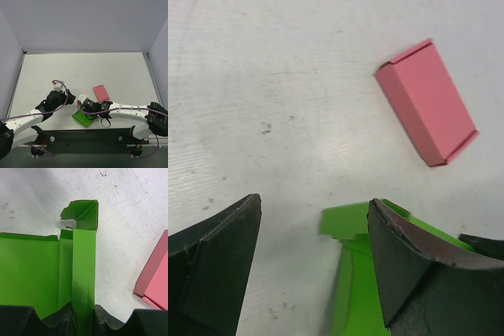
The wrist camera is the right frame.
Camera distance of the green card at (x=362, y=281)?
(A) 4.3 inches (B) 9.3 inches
B
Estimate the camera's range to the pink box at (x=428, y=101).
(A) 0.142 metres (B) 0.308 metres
B
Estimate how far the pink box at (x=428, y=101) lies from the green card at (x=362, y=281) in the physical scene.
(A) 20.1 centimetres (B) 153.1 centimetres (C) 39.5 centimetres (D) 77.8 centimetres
A
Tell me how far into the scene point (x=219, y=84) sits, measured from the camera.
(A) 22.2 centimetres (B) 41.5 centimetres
A
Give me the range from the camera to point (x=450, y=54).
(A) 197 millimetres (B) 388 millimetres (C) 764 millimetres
B
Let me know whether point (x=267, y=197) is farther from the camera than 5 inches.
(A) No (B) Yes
B
